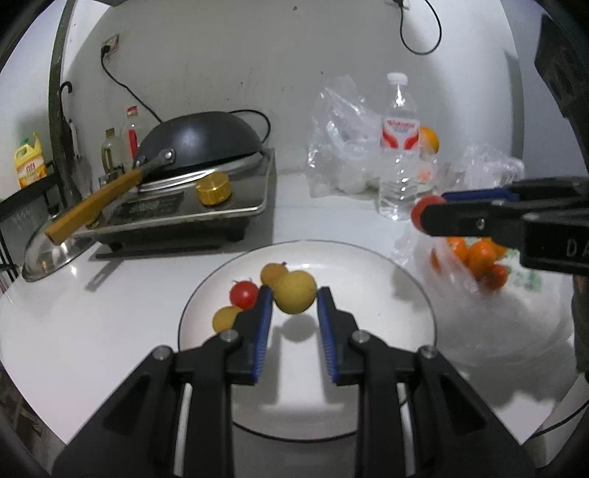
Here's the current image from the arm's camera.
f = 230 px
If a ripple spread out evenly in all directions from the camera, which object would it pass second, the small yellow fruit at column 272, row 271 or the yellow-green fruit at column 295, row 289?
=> The small yellow fruit.
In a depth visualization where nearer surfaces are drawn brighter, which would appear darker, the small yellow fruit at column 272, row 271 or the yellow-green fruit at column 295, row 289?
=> The small yellow fruit.
